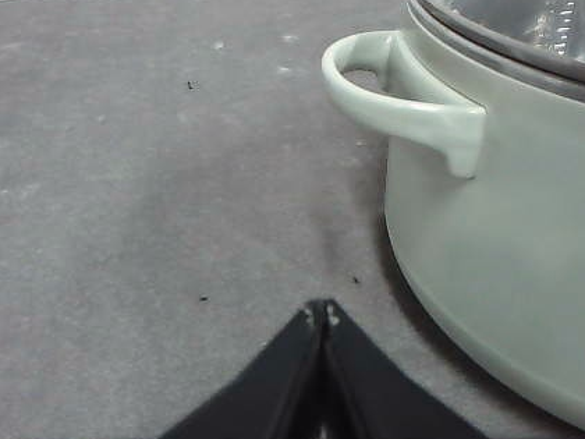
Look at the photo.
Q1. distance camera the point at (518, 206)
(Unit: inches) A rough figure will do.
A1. Maybe 7 in.

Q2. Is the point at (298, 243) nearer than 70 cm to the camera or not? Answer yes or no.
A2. Yes.

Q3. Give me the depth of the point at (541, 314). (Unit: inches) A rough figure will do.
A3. Maybe 8 in.

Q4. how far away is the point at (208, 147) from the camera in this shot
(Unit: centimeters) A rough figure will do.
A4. Estimated at 42 cm.

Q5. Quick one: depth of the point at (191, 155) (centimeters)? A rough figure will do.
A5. It's 41 cm away.

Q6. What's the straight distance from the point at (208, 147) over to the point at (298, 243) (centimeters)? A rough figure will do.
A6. They're about 12 cm apart.

